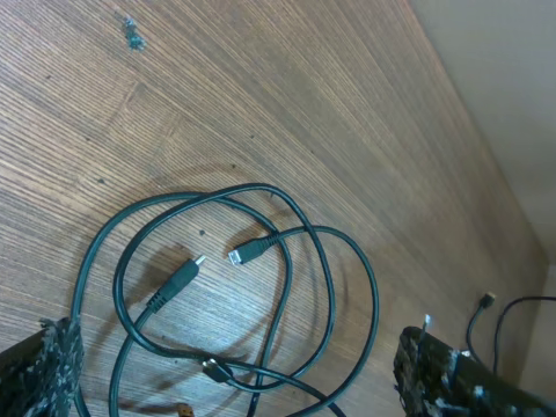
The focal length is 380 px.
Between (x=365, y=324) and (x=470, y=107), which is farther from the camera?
(x=470, y=107)

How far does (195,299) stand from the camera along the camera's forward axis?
0.281 m

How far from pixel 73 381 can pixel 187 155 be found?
0.648 ft

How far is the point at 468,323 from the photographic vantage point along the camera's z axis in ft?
2.048

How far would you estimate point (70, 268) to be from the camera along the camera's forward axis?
0.219m

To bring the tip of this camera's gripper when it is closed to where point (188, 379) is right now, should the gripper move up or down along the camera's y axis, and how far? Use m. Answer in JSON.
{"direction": "down", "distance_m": 0.097}

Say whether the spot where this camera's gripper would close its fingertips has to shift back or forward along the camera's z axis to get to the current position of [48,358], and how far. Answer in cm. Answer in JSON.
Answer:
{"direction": "back", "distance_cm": 2.0}

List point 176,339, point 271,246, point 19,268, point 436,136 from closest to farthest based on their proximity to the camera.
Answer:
point 19,268, point 176,339, point 271,246, point 436,136

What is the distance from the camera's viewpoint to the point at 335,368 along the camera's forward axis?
40.3cm

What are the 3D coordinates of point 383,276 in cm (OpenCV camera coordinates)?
(12.2, 7.9, 45.0)

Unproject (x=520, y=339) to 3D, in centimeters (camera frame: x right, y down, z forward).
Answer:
(49.0, 26.7, 80.0)

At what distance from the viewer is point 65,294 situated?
0.717 ft

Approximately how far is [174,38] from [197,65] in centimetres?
2.4

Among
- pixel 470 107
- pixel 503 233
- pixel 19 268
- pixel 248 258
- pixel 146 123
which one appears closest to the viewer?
pixel 19 268

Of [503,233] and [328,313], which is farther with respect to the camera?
[503,233]

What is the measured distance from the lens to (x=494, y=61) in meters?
0.478

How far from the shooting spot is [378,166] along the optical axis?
0.425 metres

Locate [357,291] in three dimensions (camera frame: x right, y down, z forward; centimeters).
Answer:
(8.5, 9.0, 41.7)

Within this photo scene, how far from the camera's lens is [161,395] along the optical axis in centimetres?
26.8

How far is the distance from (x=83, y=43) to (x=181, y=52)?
2.59 inches

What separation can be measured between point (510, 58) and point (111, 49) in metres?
0.453

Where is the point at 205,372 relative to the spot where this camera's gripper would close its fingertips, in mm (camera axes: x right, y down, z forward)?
(-47, 93, 191)

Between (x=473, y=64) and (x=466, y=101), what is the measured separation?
0.069 m

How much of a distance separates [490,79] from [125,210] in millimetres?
485

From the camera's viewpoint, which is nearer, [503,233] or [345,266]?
[345,266]

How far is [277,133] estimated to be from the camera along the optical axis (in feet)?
1.059

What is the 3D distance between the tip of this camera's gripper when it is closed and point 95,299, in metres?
0.175
